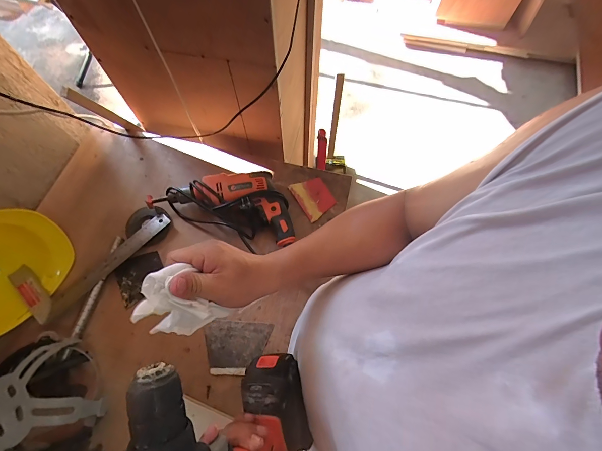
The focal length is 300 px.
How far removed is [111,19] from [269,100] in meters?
0.33

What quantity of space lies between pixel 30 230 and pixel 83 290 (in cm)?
15.4

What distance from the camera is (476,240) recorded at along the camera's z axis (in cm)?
23.1

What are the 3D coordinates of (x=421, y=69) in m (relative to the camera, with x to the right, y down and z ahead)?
(0.956, -1.239, 2.358)

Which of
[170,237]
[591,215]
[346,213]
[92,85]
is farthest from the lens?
[92,85]

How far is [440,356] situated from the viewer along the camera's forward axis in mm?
220

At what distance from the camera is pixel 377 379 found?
26.3 centimetres

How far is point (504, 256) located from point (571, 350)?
0.07 metres

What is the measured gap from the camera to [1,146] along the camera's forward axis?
63.0 cm

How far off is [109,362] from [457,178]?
2.185 ft

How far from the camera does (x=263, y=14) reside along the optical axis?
512 millimetres

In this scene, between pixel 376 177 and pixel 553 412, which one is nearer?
pixel 553 412

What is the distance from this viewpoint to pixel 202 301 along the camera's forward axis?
0.31m

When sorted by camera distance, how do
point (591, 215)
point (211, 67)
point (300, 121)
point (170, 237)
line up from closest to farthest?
point (591, 215) < point (211, 67) < point (170, 237) < point (300, 121)

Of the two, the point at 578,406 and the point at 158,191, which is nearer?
the point at 578,406

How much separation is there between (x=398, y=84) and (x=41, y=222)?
2.27 metres

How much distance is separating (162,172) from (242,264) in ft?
1.78

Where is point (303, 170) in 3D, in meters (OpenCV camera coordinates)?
(0.006, -0.142, 0.764)

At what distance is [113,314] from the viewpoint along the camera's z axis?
0.60 metres

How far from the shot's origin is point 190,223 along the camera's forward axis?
0.70 meters

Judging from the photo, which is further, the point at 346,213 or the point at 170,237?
the point at 170,237

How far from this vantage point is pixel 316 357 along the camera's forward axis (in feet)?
1.13

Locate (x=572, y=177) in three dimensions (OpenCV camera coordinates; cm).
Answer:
(18.2, -3.2, 20.0)
